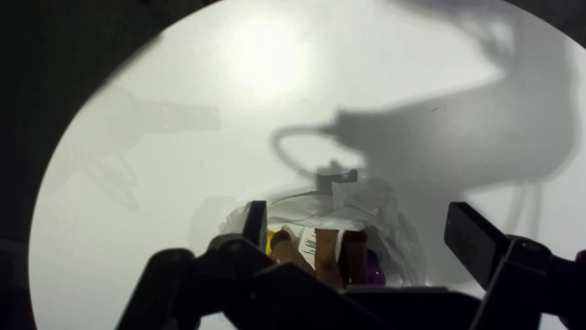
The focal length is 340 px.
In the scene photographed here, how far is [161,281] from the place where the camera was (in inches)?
3.77

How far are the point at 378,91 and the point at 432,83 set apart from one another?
7.1cm

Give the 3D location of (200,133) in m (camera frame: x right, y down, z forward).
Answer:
(-0.134, -0.048, 0.476)

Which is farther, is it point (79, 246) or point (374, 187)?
point (79, 246)

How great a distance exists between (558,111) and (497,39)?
12.7 centimetres

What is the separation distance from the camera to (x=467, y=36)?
42.4 cm

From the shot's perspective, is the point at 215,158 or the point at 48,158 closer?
the point at 215,158

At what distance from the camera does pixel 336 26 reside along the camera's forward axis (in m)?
0.431

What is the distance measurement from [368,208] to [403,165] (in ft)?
0.257

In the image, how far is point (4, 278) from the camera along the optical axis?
4.826 feet

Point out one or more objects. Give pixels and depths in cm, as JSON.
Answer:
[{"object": "table", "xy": [197, 151], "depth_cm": 48.3}]

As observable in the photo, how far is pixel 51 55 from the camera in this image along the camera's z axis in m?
1.221

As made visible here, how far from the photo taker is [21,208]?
1380mm

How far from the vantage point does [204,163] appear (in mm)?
487

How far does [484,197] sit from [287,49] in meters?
0.341

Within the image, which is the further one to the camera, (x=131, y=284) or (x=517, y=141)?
(x=131, y=284)

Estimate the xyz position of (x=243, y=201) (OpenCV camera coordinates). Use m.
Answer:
(-0.076, 0.051, 0.497)

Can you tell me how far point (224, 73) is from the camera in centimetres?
45.4
